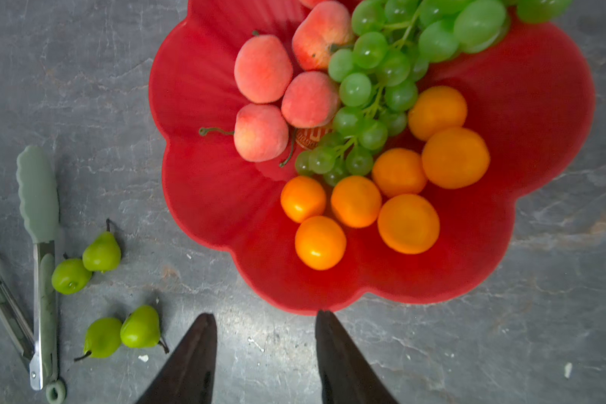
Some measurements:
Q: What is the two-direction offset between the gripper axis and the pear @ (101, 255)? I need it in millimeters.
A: In the tool frame, pointing the fingers straight at the pear @ (101, 255) calls for a shift of 152 millimeters left and 75 millimeters down.
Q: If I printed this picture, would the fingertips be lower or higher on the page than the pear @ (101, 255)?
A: In the picture, the fingertips appear lower than the pear @ (101, 255).
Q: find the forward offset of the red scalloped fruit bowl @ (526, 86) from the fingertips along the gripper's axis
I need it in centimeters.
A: The red scalloped fruit bowl @ (526, 86) is 8.5 centimeters ahead.
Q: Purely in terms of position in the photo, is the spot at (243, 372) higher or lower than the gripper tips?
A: The spot at (243, 372) is lower in the photo.
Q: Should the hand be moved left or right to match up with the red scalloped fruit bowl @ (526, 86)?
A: Should be right.
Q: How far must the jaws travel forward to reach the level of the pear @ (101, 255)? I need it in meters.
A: Around 0.118 meters to go.
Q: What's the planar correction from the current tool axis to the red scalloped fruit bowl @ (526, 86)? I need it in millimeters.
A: The sideways and vertical offset from the gripper's axis to the red scalloped fruit bowl @ (526, 86) is 142 millimeters right and 68 millimeters up.
